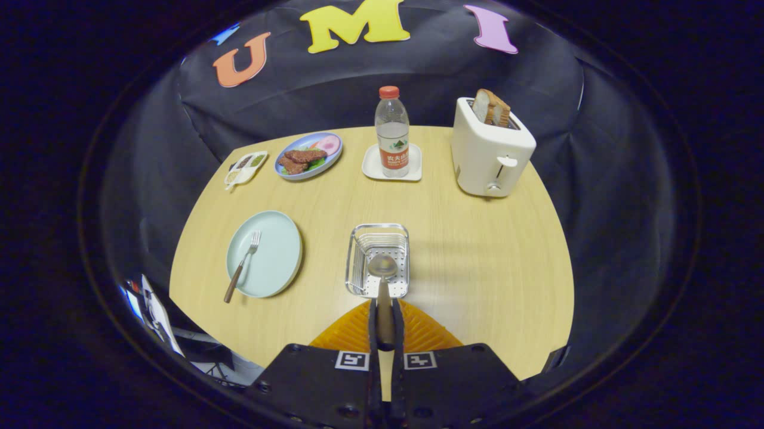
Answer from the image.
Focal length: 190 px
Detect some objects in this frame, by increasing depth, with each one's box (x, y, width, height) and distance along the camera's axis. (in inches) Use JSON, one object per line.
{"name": "bread slice", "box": [472, 89, 38, 38], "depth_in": 10.0}
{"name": "white toaster", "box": [451, 97, 85, 100], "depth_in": 10.6}
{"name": "plastic water bottle", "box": [375, 86, 34, 92], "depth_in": 10.9}
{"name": "metal wire basket", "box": [345, 223, 64, 75], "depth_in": 11.2}
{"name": "light blue plate", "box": [226, 210, 76, 87], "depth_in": 12.9}
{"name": "brown meat", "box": [278, 156, 30, 19], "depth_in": 17.4}
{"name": "white square plate", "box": [362, 144, 60, 37], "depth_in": 17.4}
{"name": "brown meat", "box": [284, 150, 43, 13], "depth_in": 17.9}

